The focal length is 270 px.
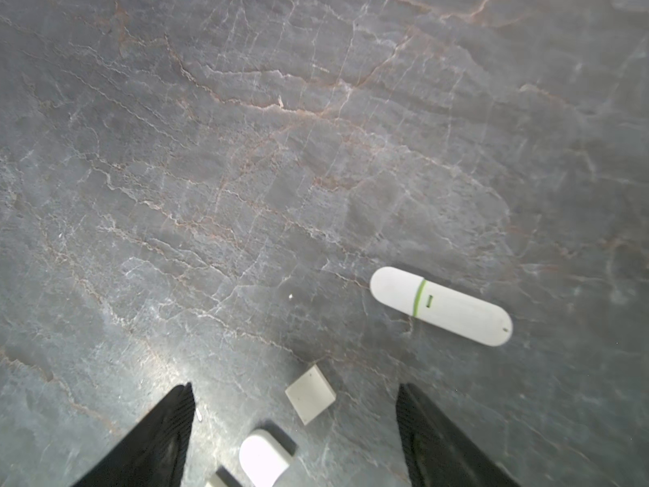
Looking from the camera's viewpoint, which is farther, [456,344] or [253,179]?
[253,179]

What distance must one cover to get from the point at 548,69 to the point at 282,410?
0.688ft

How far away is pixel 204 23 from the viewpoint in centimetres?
17.8

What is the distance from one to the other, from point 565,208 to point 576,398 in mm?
77

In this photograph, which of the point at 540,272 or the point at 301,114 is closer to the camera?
the point at 540,272

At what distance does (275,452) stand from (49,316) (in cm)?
15.3

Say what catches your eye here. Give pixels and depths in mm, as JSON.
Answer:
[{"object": "square cover", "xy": [310, 394], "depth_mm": 123}, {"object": "white usb drive", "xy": [440, 305], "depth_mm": 128}, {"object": "rounded cover", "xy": [263, 459], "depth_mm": 119}]

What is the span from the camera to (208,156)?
0.159 m

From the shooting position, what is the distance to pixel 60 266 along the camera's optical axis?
0.152 m

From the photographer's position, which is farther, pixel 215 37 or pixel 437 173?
pixel 215 37

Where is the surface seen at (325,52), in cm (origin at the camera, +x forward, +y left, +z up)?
(16.6, 0.0, 10.8)

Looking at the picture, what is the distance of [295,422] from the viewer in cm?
12.9

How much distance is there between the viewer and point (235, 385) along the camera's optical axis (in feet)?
0.437

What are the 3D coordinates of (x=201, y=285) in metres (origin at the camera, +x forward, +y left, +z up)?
(0.144, 0.069, -0.021)

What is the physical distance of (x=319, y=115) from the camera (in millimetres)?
158

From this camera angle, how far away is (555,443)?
0.401 feet

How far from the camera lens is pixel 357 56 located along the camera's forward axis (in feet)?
0.537

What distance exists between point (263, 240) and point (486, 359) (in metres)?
0.117
